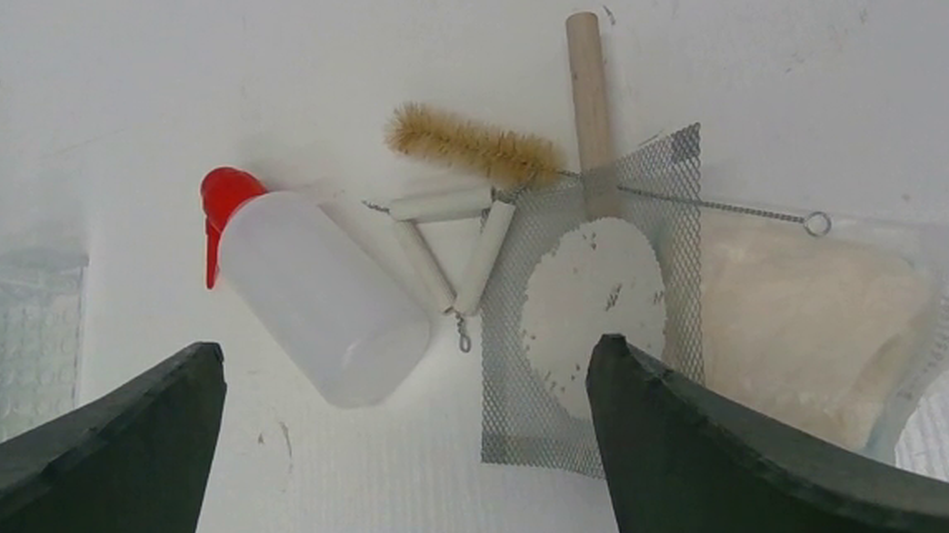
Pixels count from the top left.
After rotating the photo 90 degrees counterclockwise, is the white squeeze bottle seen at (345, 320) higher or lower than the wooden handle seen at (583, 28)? Lower
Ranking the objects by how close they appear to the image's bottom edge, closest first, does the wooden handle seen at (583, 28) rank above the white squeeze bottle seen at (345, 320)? No
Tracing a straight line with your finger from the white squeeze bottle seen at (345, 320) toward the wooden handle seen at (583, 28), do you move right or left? Right
